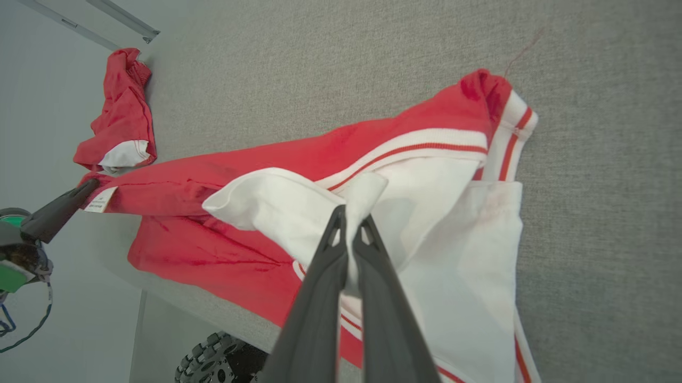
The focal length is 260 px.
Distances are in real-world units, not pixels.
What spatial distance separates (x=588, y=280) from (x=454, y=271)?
6.3cm

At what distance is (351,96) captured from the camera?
212mm

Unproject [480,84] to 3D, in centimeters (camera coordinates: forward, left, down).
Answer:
(13.2, -7.1, -5.4)

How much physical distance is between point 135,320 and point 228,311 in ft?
2.88

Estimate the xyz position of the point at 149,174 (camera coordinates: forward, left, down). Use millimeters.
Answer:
(258, 191, -16)

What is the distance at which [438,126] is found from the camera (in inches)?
5.02

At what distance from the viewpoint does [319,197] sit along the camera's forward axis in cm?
13.4

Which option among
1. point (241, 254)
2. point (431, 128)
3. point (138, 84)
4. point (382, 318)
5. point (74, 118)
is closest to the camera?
point (382, 318)

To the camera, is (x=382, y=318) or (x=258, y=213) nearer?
(x=382, y=318)

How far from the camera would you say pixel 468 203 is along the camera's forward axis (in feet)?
0.48

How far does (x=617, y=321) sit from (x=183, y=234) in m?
0.34

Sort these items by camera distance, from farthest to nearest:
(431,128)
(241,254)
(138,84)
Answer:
(138,84), (241,254), (431,128)

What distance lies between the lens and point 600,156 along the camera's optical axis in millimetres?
131

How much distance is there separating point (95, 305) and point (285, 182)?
1.02 meters

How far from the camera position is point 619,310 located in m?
0.12

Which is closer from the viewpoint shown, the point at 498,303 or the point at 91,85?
the point at 498,303

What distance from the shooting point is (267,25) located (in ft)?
0.98

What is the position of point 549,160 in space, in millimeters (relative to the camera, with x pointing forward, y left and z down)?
(141, -113, -16)

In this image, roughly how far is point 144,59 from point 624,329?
74.6cm

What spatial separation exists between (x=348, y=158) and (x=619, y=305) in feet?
0.55

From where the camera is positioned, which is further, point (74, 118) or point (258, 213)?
point (74, 118)

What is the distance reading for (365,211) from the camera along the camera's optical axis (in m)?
0.09

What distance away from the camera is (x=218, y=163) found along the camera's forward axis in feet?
0.82
